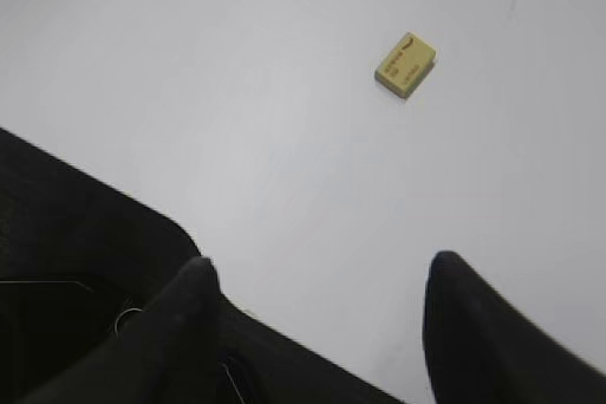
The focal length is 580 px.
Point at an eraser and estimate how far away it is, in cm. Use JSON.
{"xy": [406, 63], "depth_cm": 33.0}
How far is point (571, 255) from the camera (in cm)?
31.1
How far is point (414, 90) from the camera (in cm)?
33.7
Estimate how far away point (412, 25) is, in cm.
34.9
